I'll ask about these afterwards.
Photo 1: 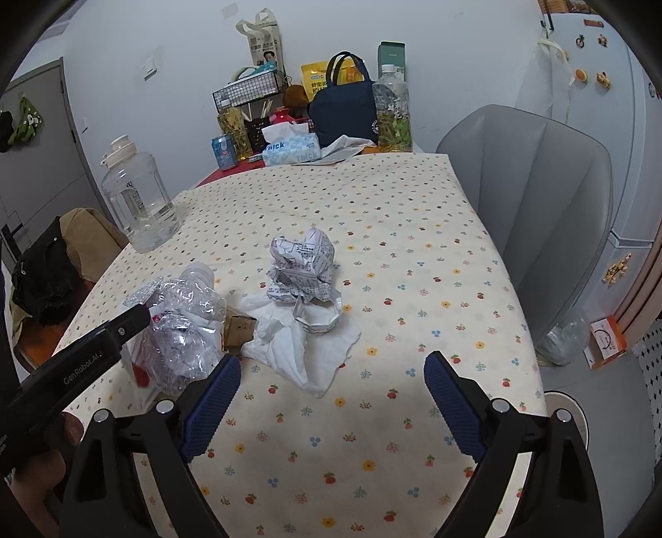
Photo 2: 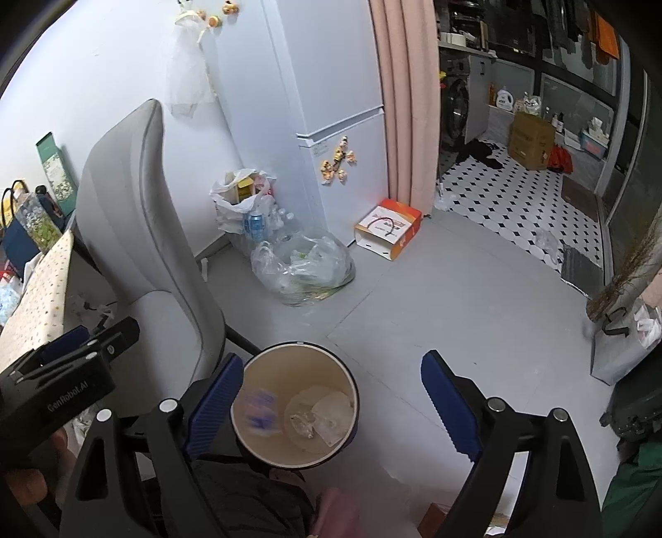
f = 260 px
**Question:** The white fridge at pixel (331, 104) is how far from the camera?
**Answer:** 685 mm

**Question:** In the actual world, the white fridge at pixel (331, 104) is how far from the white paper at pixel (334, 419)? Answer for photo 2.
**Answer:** 939 mm

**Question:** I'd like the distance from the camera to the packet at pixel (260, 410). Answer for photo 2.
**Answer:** 504 mm

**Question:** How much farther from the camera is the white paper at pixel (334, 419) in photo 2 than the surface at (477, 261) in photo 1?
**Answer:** 332 mm

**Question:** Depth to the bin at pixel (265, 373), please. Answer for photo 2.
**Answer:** 504 mm

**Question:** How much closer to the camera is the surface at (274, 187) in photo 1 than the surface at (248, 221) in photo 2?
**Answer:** 454 mm

